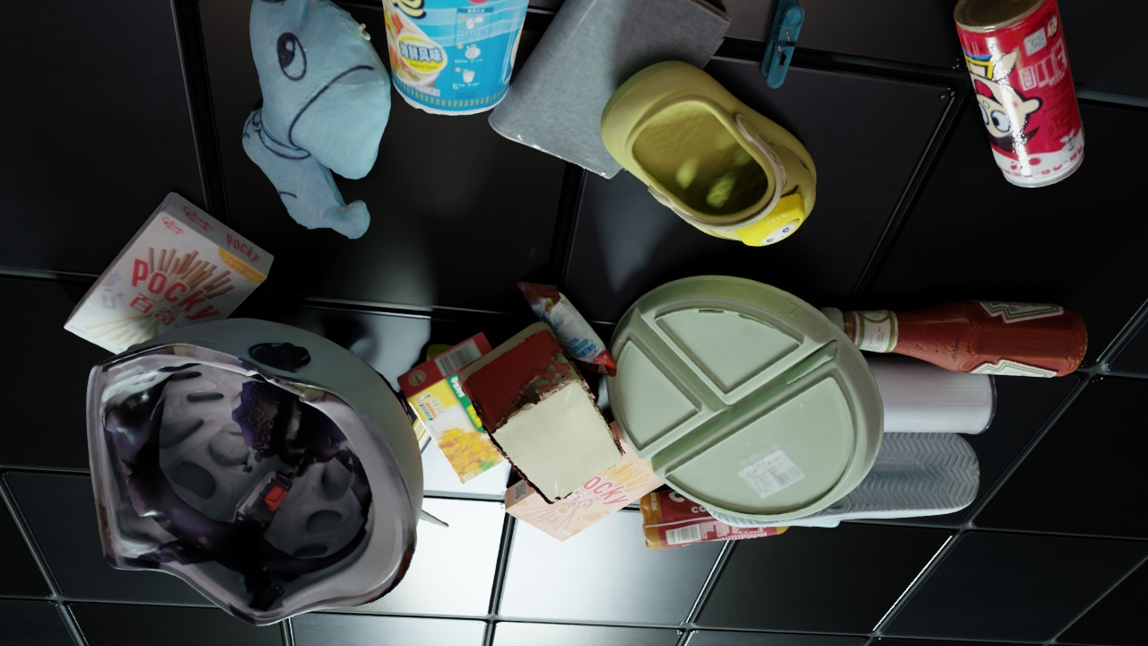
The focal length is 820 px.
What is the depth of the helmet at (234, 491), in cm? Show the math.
Edge pixels: (89, 470), (422, 470)
Actual span across the line of sight ≈ 25.6 cm
Span in pixels = 422 - 89 = 333 px
Depth = focal length · actual span / span in pixels = 820 · 25.6 / 333 = 63.0 cm
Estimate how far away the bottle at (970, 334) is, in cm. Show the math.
Edge pixels: (827, 317), (1087, 331)
Actual span across the line of sight ≈ 21.1 cm
Span in pixels = √((1087 - 827)² + (331 - 317)²) = 260 px
Depth = focal length · actual span / span in pixels = 820 · 21.1 / 260 = 66.5 cm
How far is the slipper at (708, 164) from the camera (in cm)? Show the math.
Edge pixels: (614, 91), (802, 224)
Actual span across the line of sight ≈ 14.8 cm
Span in pixels = √((802 - 614)² + (224 - 91)²) = 230 px
Depth = focal length · actual span / span in pixels = 820 · 14.8 / 230 = 52.8 cm
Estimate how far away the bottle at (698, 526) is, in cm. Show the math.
Edge pixels: (645, 542), (787, 526)
Actual span across the line of sight ≈ 14.2 cm
Span in pixels = √((787 - 645)² + (542 - 526)²) = 143 px
Depth = focal length · actual span / span in pixels = 820 · 14.2 / 143 = 81.4 cm
